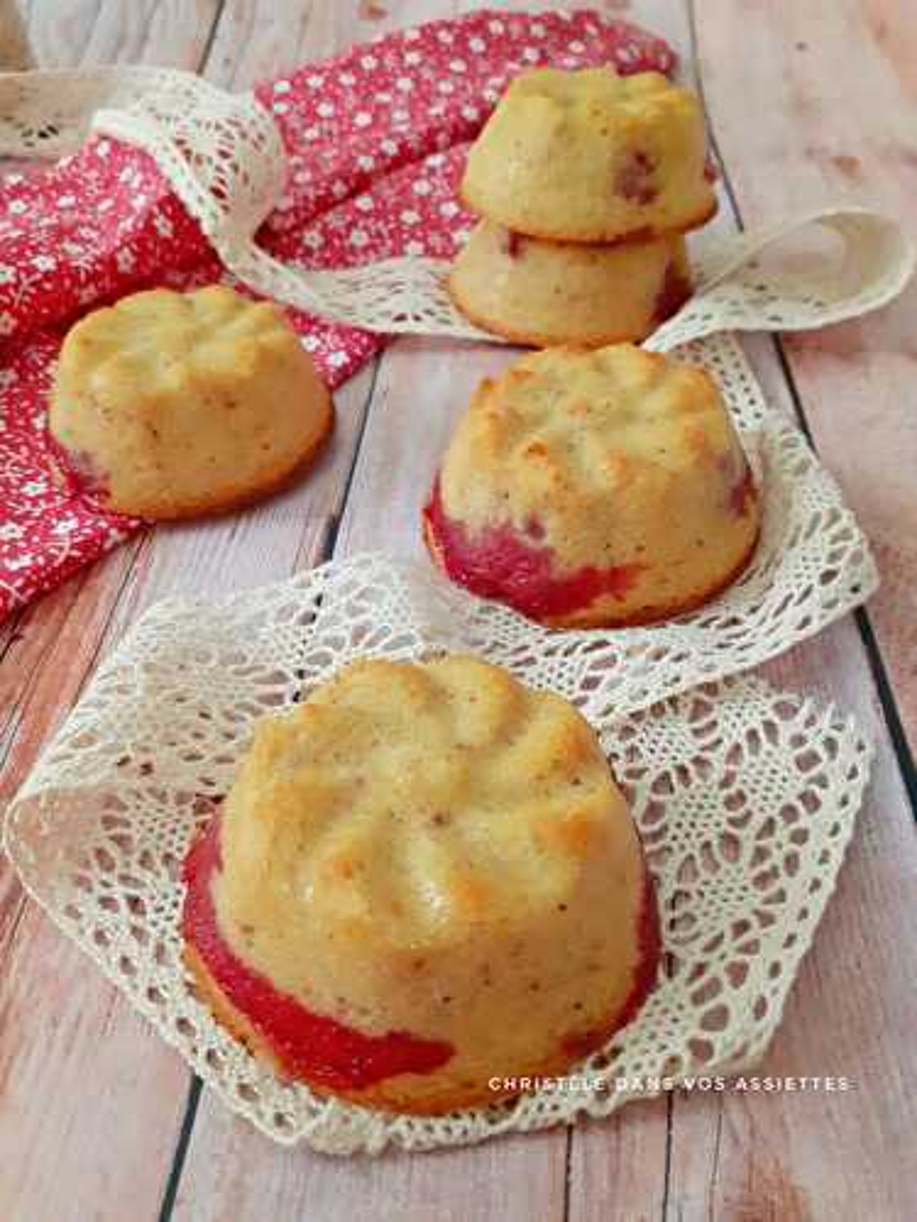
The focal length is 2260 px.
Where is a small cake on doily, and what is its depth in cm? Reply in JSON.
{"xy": [424, 890], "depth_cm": 34.8}
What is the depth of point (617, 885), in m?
0.36
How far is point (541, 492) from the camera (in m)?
0.43
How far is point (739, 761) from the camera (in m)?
0.41
